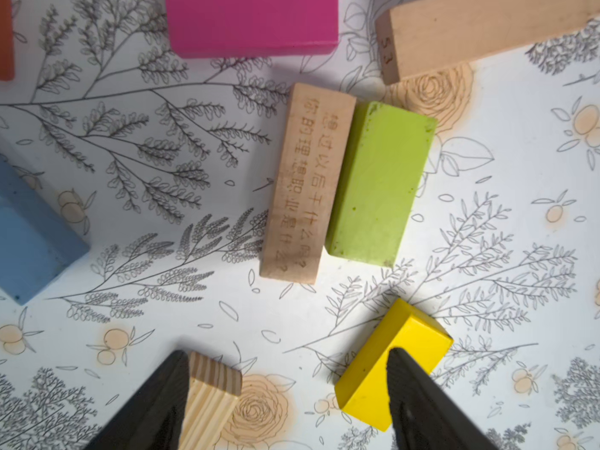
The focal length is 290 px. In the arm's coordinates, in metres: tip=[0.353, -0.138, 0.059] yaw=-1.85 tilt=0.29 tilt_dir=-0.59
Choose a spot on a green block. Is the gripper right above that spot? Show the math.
Green block: pixel (392, 135)
Spot straight below the gripper: (275, 291)
Gap right in the picture ~ 0.045 m
Gap up in the picture ~ 0.069 m
Picture right, in the arm's axes = (cos(yaw), sin(yaw)) = (cos(-1.85), sin(-1.85)) = (-0.276, -0.961)
Picture up, in the arm's axes = (-sin(yaw), cos(yaw)) = (0.961, -0.276)
Move = gap right * picture right + gap up * picture up = 0.045 * (-0.276, -0.961) + 0.069 * (0.961, -0.276) = (0.054, -0.062) m
Target = tip + move = (0.353, -0.138) + (0.054, -0.062) = (0.407, -0.200) m
Length of the move = sqrt(0.054**2 + (-0.062)**2) = 0.082 m
Lined up (within 0.02 m)? 0.082 >= 0.02, so no
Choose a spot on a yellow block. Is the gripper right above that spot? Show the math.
Yellow block: pixel (409, 331)
Spot straight below the gripper: (275, 291)
Gap right in the picture ~ 0.060 m
Gap up in the picture ~ -0.013 m
Picture right, in the arm's axes = (cos(yaw), sin(yaw)) = (cos(-1.85), sin(-1.85)) = (-0.276, -0.961)
Picture up, in the arm's axes = (-sin(yaw), cos(yaw)) = (0.961, -0.276)
Move = gap right * picture right + gap up * picture up = 0.060 * (-0.276, -0.961) + (-0.013) * (0.961, -0.276) = (-0.029, -0.054) m
Target = tip + move = (0.353, -0.138) + (-0.029, -0.054) = (0.324, -0.192) m
Length of the move = sqrt((-0.029)**2 + (-0.054)**2) = 0.061 m
Lined up (within 0.02 m)? 0.061 >= 0.02, so no
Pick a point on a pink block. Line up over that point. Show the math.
Pink block: pixel (250, 4)
Spot straight below the gripper: (275, 291)
Gap right in the picture ~ -0.009 m
Gap up in the picture ~ 0.111 m
Picture right, in the arm's axes = (cos(yaw), sin(yaw)) = (cos(-1.85), sin(-1.85)) = (-0.276, -0.961)
Picture up, in the arm's axes = (-sin(yaw), cos(yaw)) = (0.961, -0.276)
Move = gap right * picture right + gap up * picture up = -0.009 * (-0.276, -0.961) + 0.111 * (0.961, -0.276) = (0.109, -0.022) m
Target = tip + move = (0.353, -0.138) + (0.109, -0.022) = (0.462, -0.160) m
Length of the move = sqrt(0.109**2 + (-0.022)**2) = 0.111 m
Already lined up (within 0.02 m)? 0.111 >= 0.02, so no
